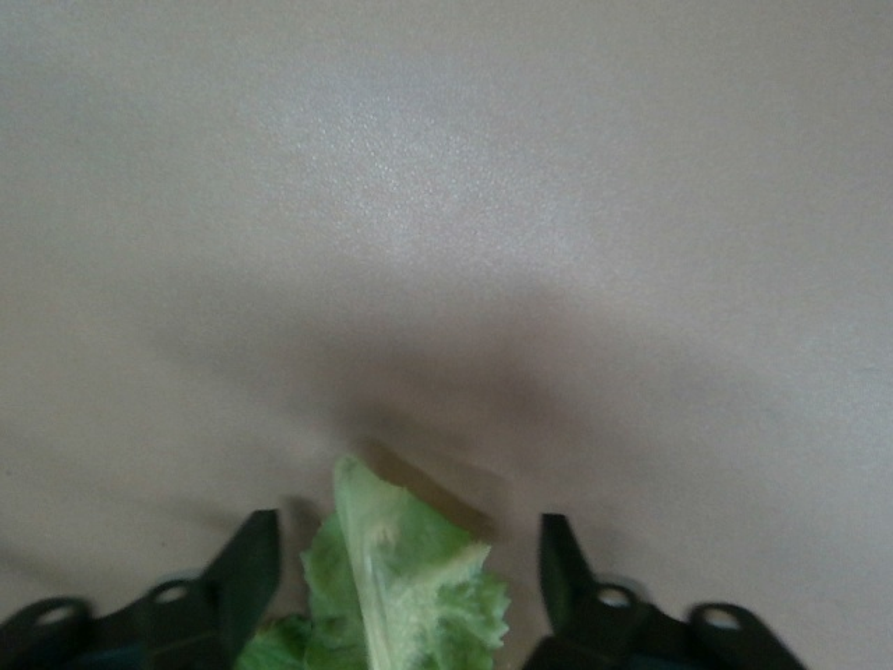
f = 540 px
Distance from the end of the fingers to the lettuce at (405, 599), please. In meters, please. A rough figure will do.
about 0.02 m
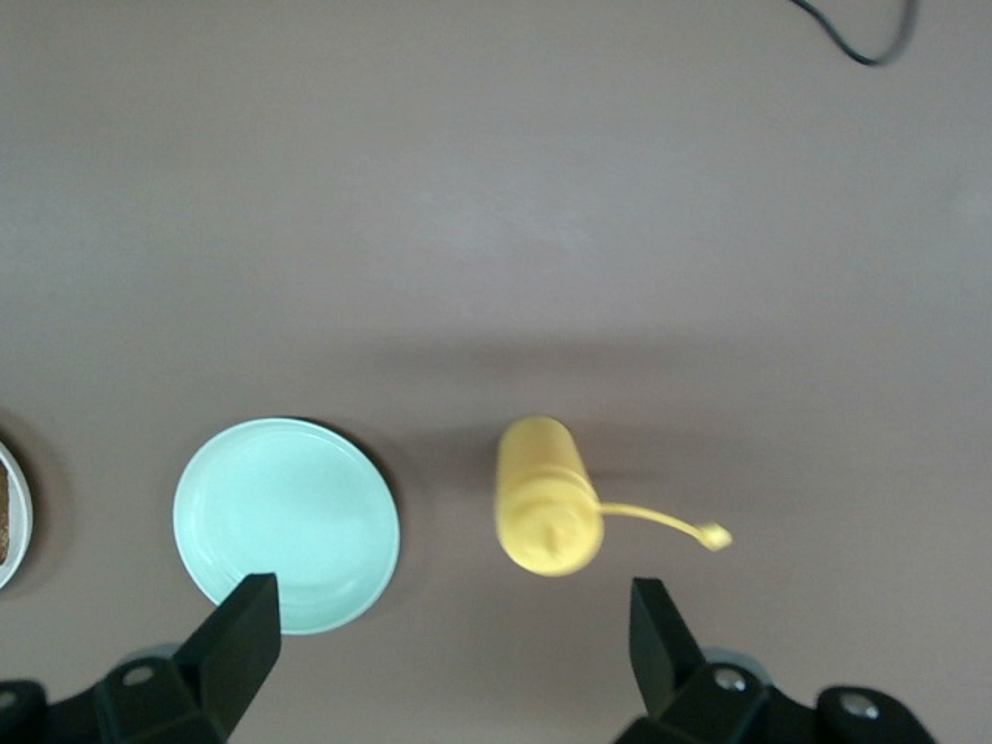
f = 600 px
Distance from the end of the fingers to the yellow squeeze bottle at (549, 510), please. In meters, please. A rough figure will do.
about 0.19 m
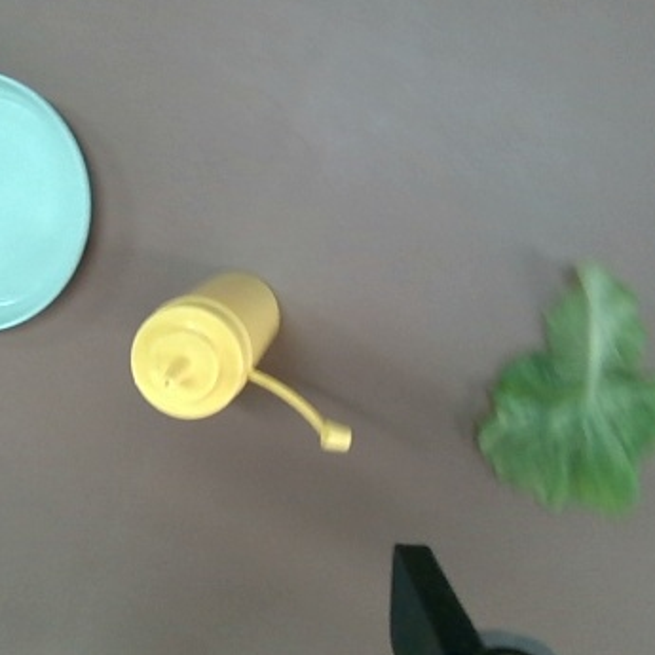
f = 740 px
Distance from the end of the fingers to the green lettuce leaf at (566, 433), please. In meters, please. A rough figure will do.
about 0.41 m
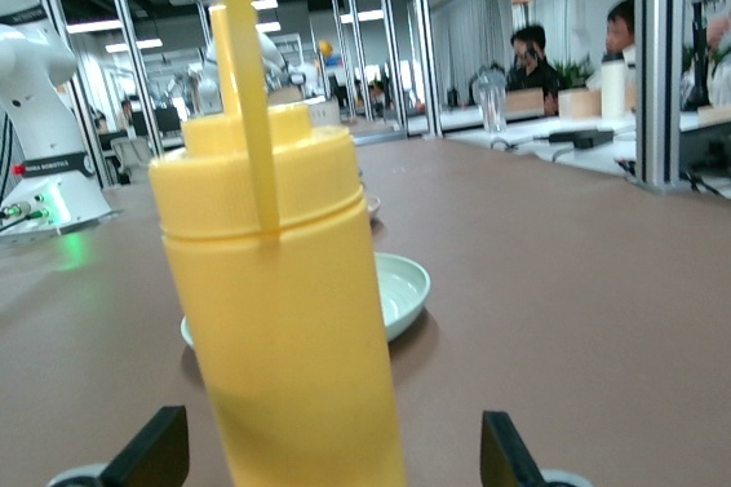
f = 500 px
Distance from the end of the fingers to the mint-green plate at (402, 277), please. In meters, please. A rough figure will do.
about 0.28 m
